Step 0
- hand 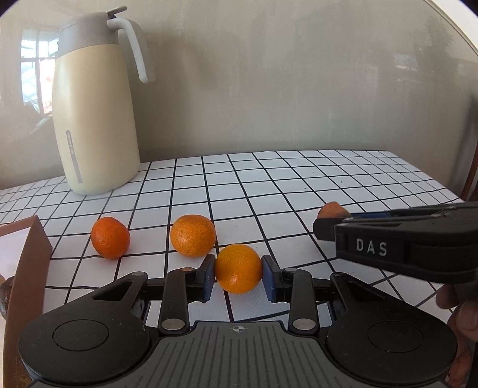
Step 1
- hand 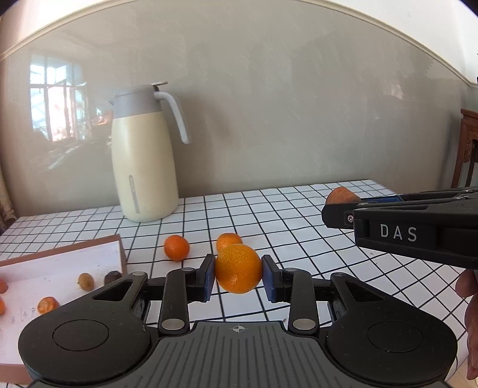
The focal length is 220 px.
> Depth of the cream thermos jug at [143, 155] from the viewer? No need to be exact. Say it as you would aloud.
fifteen inches
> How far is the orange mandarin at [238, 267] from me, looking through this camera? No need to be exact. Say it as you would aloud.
five inches
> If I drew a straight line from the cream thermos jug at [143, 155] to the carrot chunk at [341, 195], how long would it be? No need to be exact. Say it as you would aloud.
fourteen inches
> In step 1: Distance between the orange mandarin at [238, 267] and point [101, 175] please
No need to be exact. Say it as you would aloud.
twenty-one inches
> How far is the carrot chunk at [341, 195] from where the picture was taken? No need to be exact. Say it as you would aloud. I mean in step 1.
seven inches
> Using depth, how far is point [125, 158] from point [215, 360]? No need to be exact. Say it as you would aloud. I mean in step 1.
sixteen inches
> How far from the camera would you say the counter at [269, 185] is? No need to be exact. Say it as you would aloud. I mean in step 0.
twelve inches
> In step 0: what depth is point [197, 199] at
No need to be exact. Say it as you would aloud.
eleven inches
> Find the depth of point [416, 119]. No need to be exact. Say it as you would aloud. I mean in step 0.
nineteen inches
